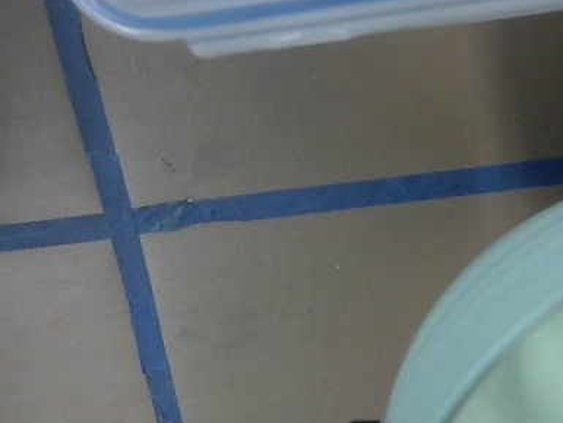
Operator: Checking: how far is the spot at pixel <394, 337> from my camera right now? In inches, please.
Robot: About 10.0 inches from the camera.
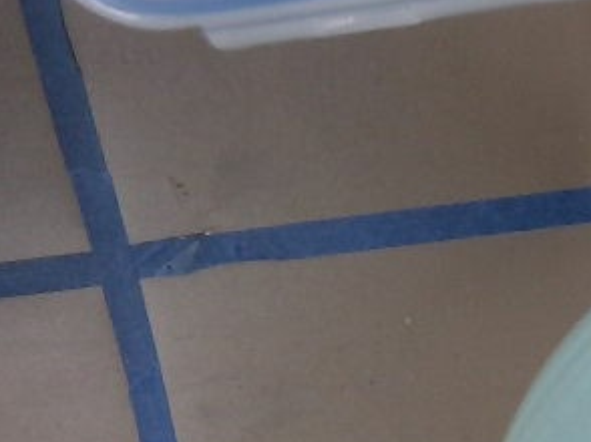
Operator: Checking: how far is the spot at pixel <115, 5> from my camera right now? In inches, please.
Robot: About 5.9 inches from the camera.
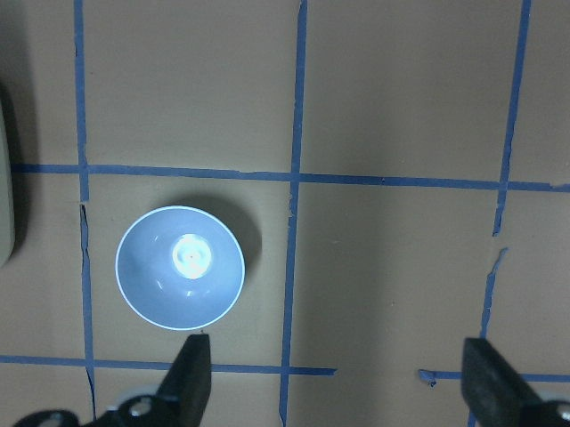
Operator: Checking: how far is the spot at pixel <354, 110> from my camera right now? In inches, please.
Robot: About 18.2 inches from the camera.
